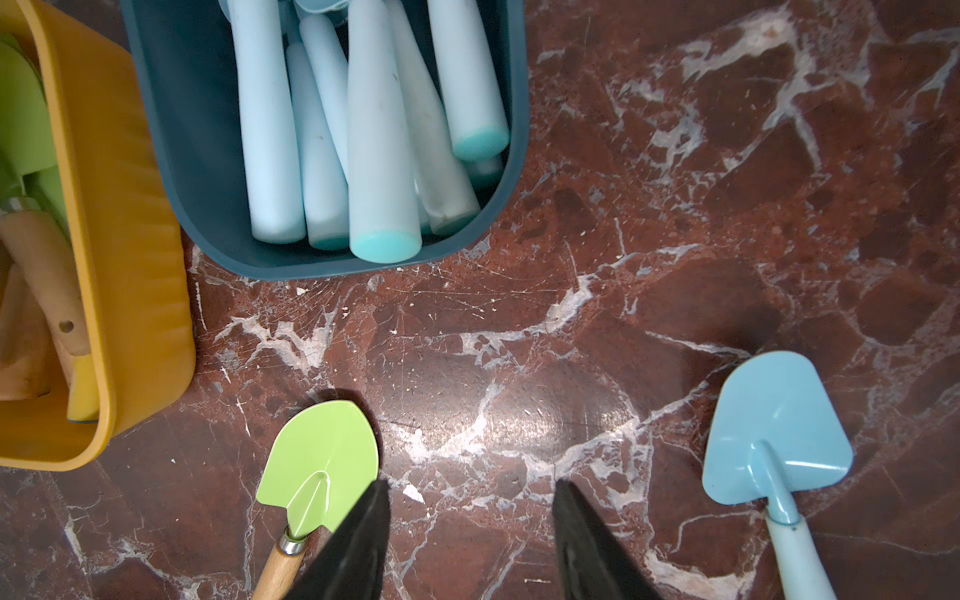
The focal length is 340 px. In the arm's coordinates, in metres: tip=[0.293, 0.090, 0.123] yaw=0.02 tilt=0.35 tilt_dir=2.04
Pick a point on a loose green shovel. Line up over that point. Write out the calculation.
Loose green shovel: pixel (319, 463)
Spot straight below the gripper: (502, 358)
Offset right in the image ≈ -0.128 m
Offset up in the image ≈ -0.078 m
Image right, in the arm's axes = (cos(yaw), sin(yaw)) = (cos(0.02), sin(0.02)) = (1.000, 0.020)
Image up, in the arm's axes = (-sin(yaw), cos(yaw)) = (-0.020, 1.000)
Move = offset right × image right + offset up × image up = -0.128 × (1.000, 0.020) + (-0.078) × (-0.020, 1.000) = (-0.126, -0.081) m
New position = tip + move = (0.293, 0.090) + (-0.126, -0.081) = (0.167, 0.009) m
Distance to move = √((-0.126)² + (-0.081)²) = 0.150 m
Lined up already (within 0.02 m)? 0.150 ≥ 0.02, so no
